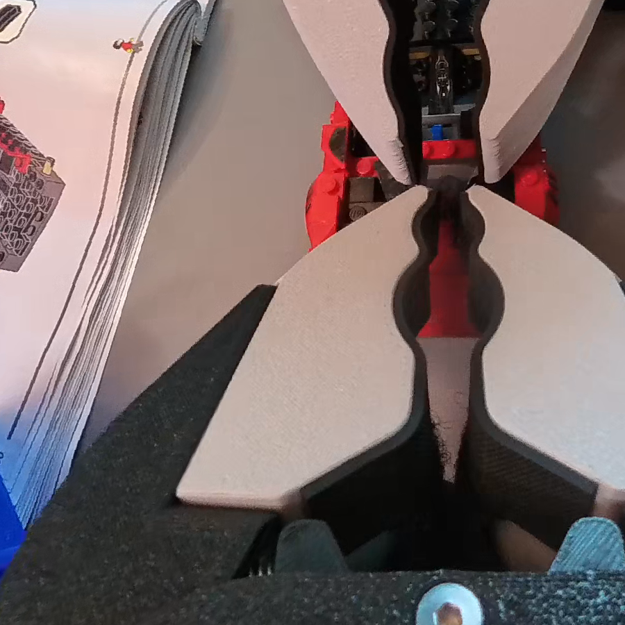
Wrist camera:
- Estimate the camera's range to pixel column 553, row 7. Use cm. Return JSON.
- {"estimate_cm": 9.7}
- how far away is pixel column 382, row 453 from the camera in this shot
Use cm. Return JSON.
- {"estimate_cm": 7.1}
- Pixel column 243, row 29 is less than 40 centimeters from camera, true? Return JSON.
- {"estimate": true}
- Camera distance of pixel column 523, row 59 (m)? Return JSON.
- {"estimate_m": 0.106}
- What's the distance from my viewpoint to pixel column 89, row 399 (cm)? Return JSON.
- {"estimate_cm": 20.8}
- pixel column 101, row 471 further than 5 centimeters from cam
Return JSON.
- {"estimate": true}
